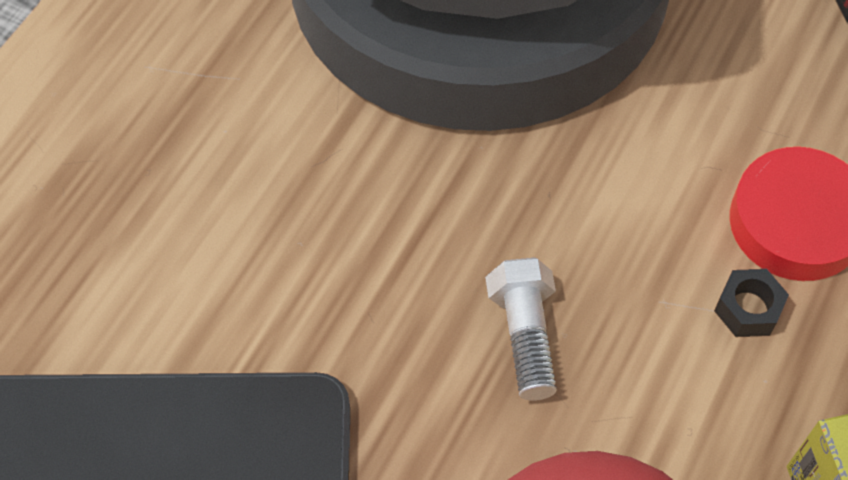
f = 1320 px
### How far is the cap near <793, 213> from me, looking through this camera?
I'd estimate 431 mm.

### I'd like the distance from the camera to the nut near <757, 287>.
Close to 426 mm.

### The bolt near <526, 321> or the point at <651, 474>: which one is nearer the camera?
the point at <651, 474>

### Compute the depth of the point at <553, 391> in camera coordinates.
That's 404 mm.

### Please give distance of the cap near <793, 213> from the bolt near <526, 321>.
approx 97 mm

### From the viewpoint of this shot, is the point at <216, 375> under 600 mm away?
Yep

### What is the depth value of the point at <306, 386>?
407 mm, roughly.

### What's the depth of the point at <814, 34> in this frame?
Around 481 mm.

